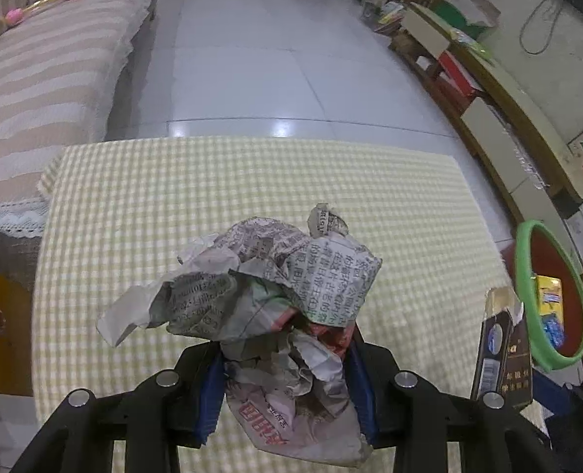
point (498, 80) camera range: 104 cm
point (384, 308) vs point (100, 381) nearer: Point (100, 381)
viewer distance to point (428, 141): 124 cm
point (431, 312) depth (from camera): 28 cm
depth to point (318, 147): 35 cm
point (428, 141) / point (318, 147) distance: 111 cm
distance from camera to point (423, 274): 30 cm
